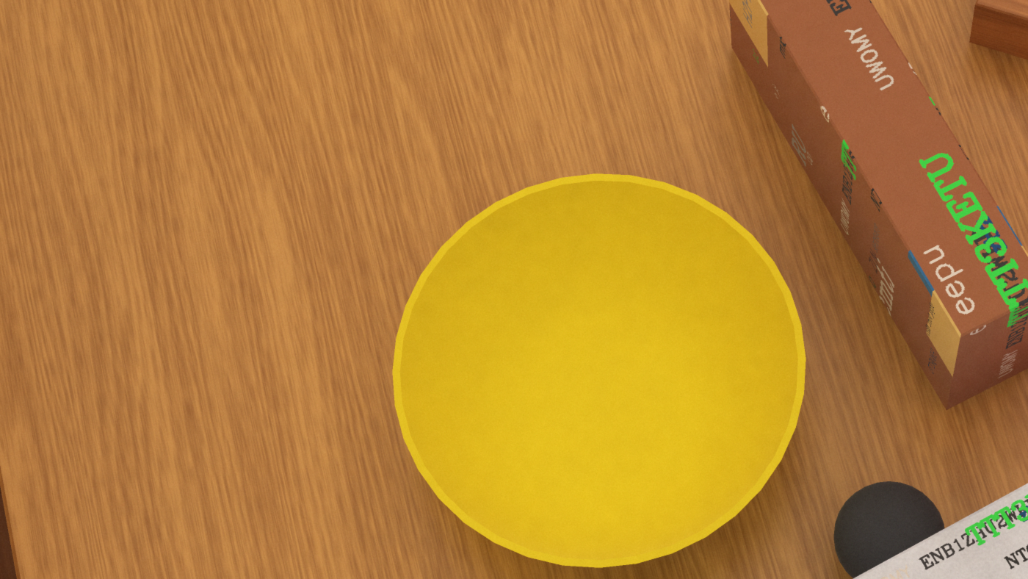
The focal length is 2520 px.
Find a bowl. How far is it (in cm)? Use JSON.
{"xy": [598, 370], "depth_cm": 102.8}
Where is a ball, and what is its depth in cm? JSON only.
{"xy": [882, 524], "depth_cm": 95.4}
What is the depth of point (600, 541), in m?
0.98
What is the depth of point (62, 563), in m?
1.03
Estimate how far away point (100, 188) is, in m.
1.08
